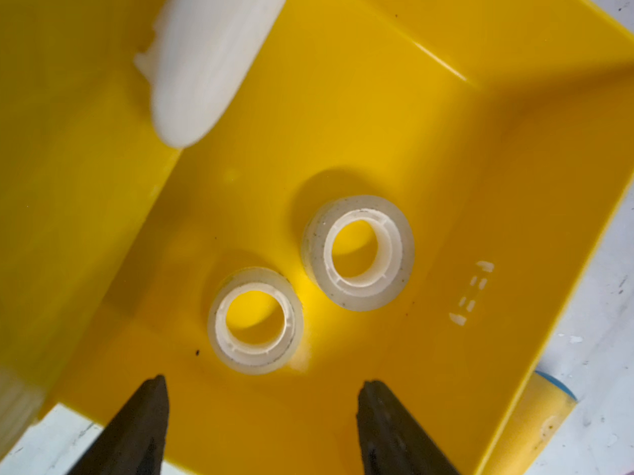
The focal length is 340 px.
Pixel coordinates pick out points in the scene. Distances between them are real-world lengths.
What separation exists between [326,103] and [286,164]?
0.033 metres

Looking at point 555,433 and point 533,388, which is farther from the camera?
point 555,433

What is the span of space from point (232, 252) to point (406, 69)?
0.116m

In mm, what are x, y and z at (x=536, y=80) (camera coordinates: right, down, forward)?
(91, -63, 154)

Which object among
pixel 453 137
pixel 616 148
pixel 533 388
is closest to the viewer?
pixel 616 148

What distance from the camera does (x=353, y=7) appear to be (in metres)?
0.156

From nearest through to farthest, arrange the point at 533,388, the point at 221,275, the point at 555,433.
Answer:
the point at 221,275, the point at 533,388, the point at 555,433

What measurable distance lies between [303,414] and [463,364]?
0.253 feet

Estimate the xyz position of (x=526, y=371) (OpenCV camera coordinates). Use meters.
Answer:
(0.060, 0.036, 0.113)

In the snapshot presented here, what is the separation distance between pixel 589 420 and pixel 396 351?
0.212m

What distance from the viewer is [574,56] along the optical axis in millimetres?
135

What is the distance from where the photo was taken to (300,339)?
0.506 ft

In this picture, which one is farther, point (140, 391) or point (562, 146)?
point (562, 146)

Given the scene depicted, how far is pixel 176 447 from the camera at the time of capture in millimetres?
104

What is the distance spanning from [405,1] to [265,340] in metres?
0.155

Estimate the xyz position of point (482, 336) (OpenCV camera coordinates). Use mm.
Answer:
(56, 32, 133)

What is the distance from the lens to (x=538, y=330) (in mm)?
116

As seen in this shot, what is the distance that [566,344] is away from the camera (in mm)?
285

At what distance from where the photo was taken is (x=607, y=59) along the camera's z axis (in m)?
0.131

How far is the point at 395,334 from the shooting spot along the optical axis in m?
0.176

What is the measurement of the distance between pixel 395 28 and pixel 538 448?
0.857ft

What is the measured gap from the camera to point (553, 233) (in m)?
0.128

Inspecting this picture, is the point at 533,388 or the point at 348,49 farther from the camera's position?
the point at 533,388
